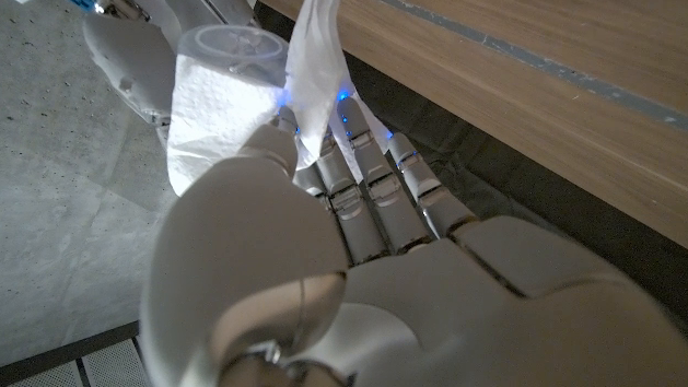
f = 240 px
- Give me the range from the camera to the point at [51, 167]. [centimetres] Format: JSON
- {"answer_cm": 67}
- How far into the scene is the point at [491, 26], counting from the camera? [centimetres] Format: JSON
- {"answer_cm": 23}
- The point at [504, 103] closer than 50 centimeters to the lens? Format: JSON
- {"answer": true}
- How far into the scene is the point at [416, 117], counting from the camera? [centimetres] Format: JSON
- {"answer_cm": 53}
